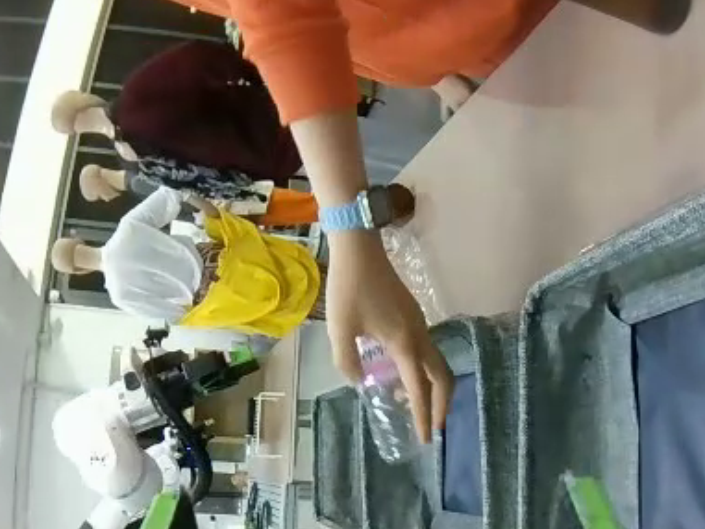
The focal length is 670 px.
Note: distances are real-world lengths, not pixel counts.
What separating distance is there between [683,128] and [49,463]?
5.548 metres

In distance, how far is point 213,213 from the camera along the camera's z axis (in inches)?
102.96

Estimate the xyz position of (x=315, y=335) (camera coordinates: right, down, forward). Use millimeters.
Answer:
(-157, 300, 2835)

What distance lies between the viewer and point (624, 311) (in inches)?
18.75

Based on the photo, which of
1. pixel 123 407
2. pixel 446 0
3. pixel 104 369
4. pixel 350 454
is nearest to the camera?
pixel 446 0

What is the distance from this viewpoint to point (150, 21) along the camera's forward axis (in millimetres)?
5720

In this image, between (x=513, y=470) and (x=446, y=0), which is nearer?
(x=513, y=470)

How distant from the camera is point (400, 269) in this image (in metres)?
1.034

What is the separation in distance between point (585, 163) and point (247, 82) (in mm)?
1607

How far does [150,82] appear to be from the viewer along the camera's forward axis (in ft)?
6.495

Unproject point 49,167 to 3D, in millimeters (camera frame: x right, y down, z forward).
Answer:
(-2532, -850, 5213)

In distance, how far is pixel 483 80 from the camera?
817 mm

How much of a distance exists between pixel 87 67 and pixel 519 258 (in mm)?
5671

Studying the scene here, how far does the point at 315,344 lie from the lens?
2825 millimetres

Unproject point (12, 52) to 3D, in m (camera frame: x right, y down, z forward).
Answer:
(-2.935, -1.889, 5.134)

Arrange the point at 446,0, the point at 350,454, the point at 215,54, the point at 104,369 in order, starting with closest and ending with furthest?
the point at 446,0, the point at 350,454, the point at 215,54, the point at 104,369

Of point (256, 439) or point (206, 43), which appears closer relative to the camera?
point (206, 43)

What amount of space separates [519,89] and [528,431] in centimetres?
40.6

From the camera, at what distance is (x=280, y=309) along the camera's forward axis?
8.890ft

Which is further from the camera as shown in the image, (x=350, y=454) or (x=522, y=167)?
(x=350, y=454)

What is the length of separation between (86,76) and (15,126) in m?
0.755

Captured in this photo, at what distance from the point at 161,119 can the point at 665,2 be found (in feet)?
5.760

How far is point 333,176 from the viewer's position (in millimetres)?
545
